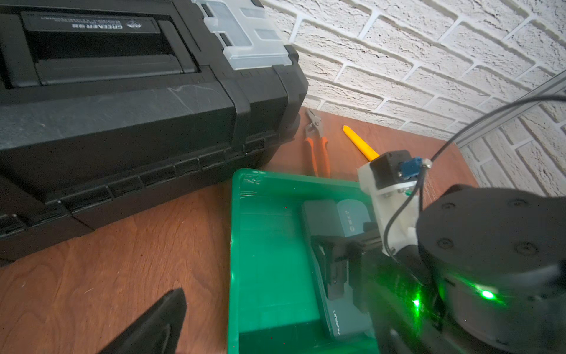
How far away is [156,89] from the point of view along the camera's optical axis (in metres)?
0.167

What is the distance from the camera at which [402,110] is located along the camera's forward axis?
577mm

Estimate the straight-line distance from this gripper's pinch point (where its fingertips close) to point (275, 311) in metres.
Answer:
0.218

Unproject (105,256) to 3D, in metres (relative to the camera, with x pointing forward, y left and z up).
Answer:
(0.248, 0.217, -0.087)

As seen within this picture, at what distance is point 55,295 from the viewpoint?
8.61 inches

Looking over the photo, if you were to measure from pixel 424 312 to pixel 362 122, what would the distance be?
494 millimetres

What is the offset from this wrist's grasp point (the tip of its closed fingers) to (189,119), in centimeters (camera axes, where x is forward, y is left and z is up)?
(8.8, 8.3, 10.4)

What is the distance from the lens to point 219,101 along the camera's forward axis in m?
0.193

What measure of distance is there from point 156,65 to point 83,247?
0.229m

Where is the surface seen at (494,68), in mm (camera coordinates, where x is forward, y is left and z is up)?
(488, -533, 264)

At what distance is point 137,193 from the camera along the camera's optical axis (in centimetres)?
21.4

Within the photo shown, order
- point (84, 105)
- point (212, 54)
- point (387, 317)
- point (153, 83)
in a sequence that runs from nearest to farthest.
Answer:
point (387, 317) < point (84, 105) < point (153, 83) < point (212, 54)

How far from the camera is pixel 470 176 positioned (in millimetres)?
640

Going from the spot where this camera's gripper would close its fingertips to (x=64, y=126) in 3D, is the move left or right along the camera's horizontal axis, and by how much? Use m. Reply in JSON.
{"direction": "left", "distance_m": 0.148}

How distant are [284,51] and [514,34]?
1.800 feet

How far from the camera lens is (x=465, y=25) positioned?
0.398 metres

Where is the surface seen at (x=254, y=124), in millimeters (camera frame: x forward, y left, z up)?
(242, 29, 66)

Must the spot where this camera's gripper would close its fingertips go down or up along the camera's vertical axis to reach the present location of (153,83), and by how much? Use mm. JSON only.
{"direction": "up", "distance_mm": 129}

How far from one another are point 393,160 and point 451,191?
80mm

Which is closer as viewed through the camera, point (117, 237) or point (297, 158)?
point (117, 237)

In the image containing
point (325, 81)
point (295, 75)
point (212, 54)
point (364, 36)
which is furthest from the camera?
point (325, 81)

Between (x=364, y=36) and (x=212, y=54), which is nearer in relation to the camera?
(x=212, y=54)

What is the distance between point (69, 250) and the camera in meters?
0.238

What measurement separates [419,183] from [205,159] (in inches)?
8.92

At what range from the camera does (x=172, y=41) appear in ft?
0.630

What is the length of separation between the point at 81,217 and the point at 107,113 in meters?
0.125

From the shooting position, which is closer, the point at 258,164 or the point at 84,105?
the point at 84,105
